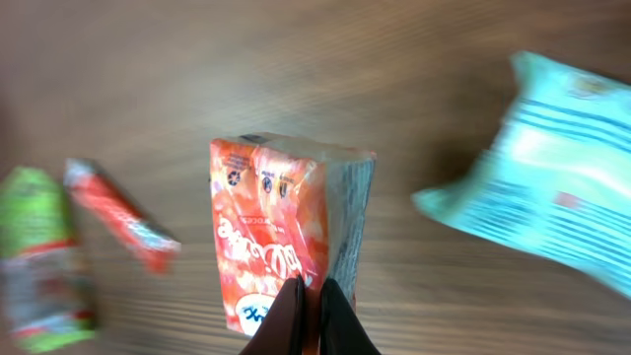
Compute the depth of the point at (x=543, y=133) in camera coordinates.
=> About 11.4 cm
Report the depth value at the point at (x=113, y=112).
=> About 29.9 cm
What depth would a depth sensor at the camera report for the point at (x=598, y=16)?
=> About 13.1 cm
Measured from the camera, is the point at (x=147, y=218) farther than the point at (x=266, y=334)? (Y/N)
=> Y
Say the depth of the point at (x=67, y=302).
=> About 30.8 cm
